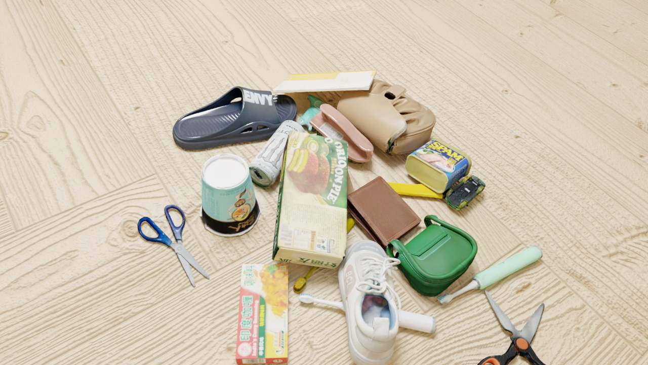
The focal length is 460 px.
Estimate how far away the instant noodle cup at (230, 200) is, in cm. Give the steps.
Opposite edges: (230, 154), (230, 236)
True span across the line of sight ~ 14.4 cm
Span in pixels = 236 - 154 = 82 px
Depth = focal length * true span / span in pixels = 460 * 14.4 / 82 = 80.8 cm
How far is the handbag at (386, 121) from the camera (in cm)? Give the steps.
Opposite edges: (344, 91), (414, 150)
True span across the line of sight ~ 19.4 cm
Span in pixels = sqrt((414 - 344)**2 + (150 - 91)**2) = 92 px
Depth = focal length * true span / span in pixels = 460 * 19.4 / 92 = 97.0 cm
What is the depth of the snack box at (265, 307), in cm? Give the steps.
Opposite edges: (263, 264), (262, 363)
True span across the line of sight ~ 15.7 cm
Span in pixels = sqrt((263 - 262)**2 + (363 - 264)**2) = 99 px
Depth = focal length * true span / span in pixels = 460 * 15.7 / 99 = 72.9 cm
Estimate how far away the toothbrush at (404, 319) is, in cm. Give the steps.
Opposite edges: (298, 296), (435, 326)
True span across the line of sight ~ 22.4 cm
Span in pixels = sqrt((435 - 298)**2 + (326 - 296)**2) = 140 px
Depth = focal length * true span / span in pixels = 460 * 22.4 / 140 = 73.6 cm
